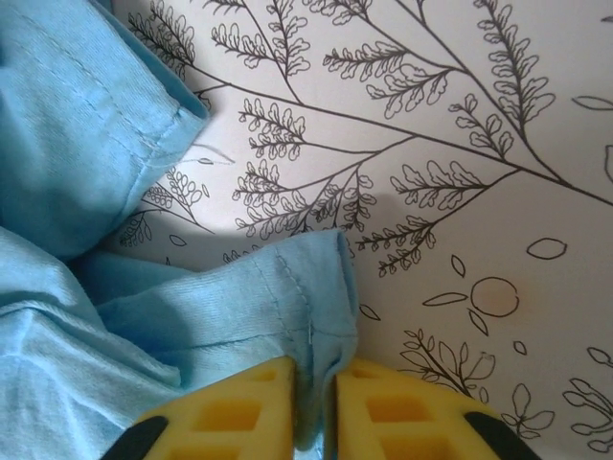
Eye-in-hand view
Input: Say the depth of pixel x=152, y=106. (Unit: millimeters) A rough figure will do.
Output: 91
Input: Estimate how far pixel x=79, y=351 lies from pixel x=473, y=67 in the physical scene. (Unit: millimeters) A rough figure will do.
Output: 105
Input: is the camera less than 100 mm away from pixel x=525, y=331
Output: Yes
Input: What's the distance to pixel x=39, y=179 from the camera position, in millimeters? A rough figure will do.
Output: 102
Input: What depth does the camera see pixel x=79, y=351 at, in millimeters? A rough figure will do.
Output: 88
Input: Do you think pixel x=61, y=362 or pixel x=473, y=67 is closer to the camera?
Output: pixel x=473, y=67
Input: If I'm looking through this camera, how far away is pixel x=338, y=324, in millimeters? A rough figure will do.
Output: 86
